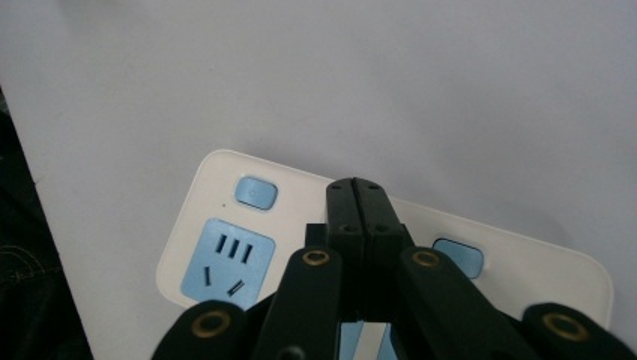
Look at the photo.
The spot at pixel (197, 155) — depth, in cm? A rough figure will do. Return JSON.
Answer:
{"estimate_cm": 19}
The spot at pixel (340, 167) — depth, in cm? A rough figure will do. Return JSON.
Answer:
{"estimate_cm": 17}
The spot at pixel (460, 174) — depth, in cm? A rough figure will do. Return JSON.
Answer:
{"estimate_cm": 15}
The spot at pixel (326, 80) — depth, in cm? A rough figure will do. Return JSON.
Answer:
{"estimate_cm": 18}
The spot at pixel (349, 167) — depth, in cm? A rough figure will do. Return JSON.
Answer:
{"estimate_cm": 17}
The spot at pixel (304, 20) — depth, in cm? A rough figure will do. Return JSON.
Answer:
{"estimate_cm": 19}
